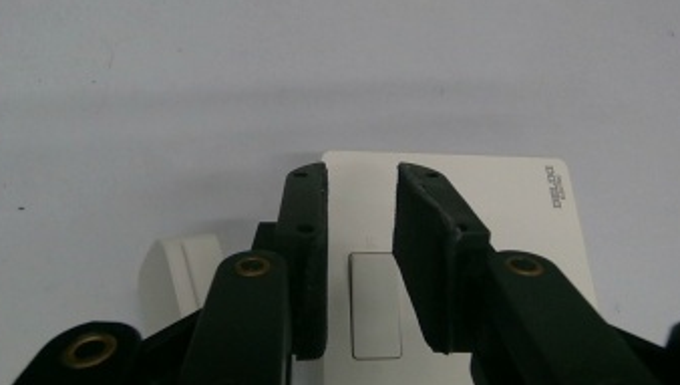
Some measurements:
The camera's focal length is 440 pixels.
Prompt: What depth would a depth sensor at the camera report for the strip seen at (479,192)? Spell it out.
Response: fourteen centimetres

Prompt: For the log: distance between the strip seen at (479,192) and pixel (244,210)? Spell it out.
Response: eight centimetres

Prompt: Could you figure out which of pixel (167,25) and pixel (373,220) is farther away?
Response: pixel (167,25)

